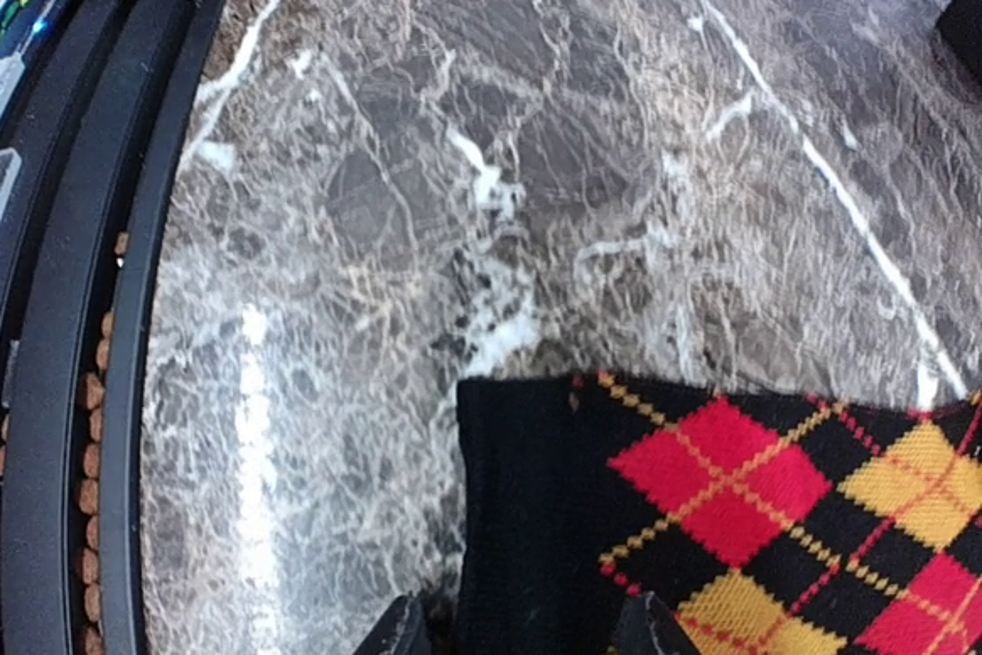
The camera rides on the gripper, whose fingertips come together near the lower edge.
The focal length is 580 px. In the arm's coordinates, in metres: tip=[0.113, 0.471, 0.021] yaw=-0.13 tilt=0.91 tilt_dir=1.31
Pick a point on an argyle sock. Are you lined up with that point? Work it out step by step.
Argyle sock: at (849, 557)
Going straight down, the gripper lands at: (522, 624)
Error right in the picture ≈ 0.075 m
Error up in the picture ≈ 0.008 m
Picture right, in the arm's axes = (cos(yaw), sin(yaw)) = (cos(-0.13), sin(-0.13)) = (0.992, -0.130)
Picture up, in the arm's axes = (-sin(yaw), cos(yaw)) = (0.130, 0.992)
Move = error right × picture right + error up × picture up = 0.075 × (0.992, -0.130) + 0.008 × (0.130, 0.992) = (0.075, -0.002) m
New position = tip + move = (0.113, 0.471) + (0.075, -0.002) = (0.188, 0.469) m
Distance to move = √(0.075² + (-0.002)²) = 0.075 m
Lined up (within 0.02 m)? 0.075 ≥ 0.02, so no
